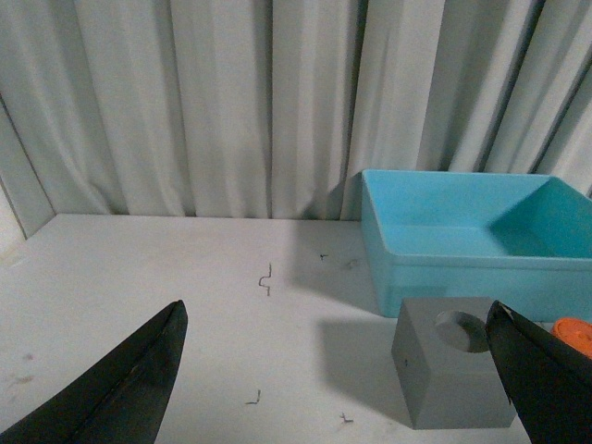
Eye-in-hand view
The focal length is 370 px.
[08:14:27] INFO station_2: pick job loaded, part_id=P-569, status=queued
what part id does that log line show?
The part id is P-569.
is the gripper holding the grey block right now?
No, it's on the table.
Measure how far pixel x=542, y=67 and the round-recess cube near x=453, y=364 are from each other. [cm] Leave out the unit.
44.8
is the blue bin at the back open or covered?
It's open at the top.
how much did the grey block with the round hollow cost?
I can't tell its price from a photo.
